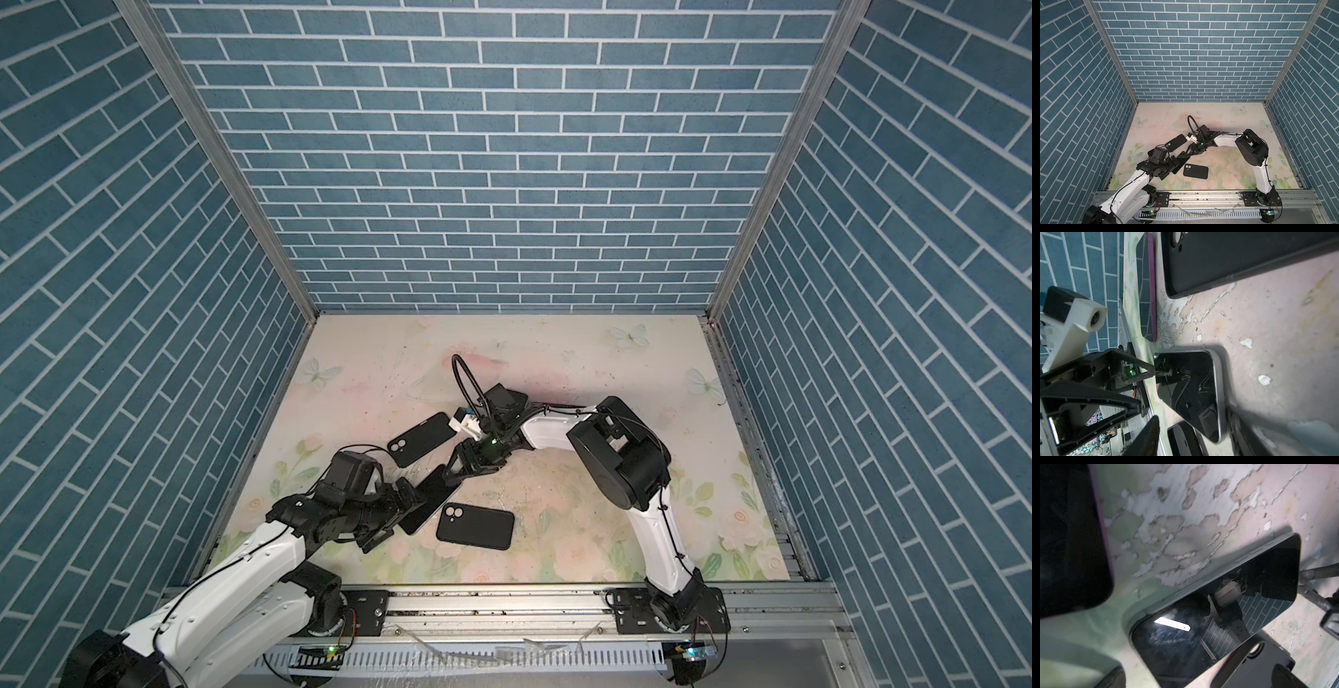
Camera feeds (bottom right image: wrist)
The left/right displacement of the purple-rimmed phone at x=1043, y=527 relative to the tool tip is 0.05 m left.
